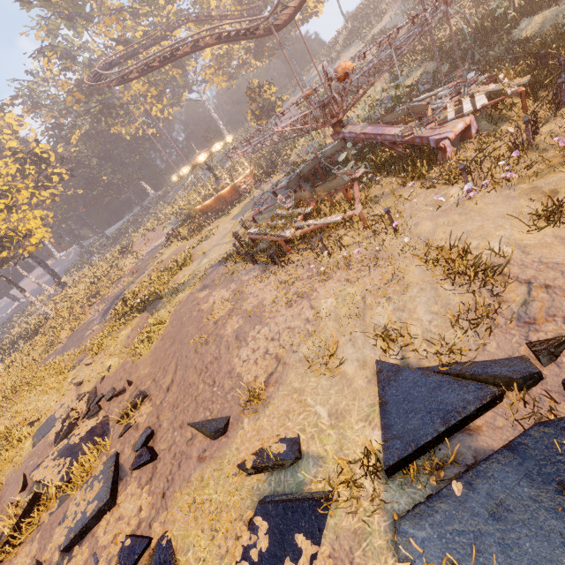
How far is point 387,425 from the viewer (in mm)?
3898

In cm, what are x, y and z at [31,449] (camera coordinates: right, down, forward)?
(-963, 642, 1084)

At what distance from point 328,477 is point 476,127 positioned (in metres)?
11.3

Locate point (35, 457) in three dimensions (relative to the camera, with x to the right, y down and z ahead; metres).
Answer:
(-8.84, 6.28, 10.12)

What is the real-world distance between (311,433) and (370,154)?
487 inches

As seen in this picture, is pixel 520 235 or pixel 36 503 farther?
pixel 36 503

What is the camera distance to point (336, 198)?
40.4 feet

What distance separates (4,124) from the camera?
53344 millimetres

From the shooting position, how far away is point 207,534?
4637mm

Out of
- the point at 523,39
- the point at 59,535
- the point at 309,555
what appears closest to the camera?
the point at 309,555

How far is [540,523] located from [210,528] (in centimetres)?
452

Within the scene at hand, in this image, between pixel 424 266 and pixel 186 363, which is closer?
pixel 424 266

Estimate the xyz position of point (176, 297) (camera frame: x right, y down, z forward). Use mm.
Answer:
(-5519, 756, 14656)

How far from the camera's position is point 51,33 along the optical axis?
4875 centimetres

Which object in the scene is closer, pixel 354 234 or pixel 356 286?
pixel 356 286

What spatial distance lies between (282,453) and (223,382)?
305cm

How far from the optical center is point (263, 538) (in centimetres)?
404

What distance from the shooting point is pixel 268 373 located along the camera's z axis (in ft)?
22.1

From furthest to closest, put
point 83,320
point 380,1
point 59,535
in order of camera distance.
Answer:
point 380,1 → point 83,320 → point 59,535

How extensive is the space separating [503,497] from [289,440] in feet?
10.1

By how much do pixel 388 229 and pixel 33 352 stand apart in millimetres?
31874

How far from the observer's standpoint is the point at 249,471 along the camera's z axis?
4.91m

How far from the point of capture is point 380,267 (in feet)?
22.4
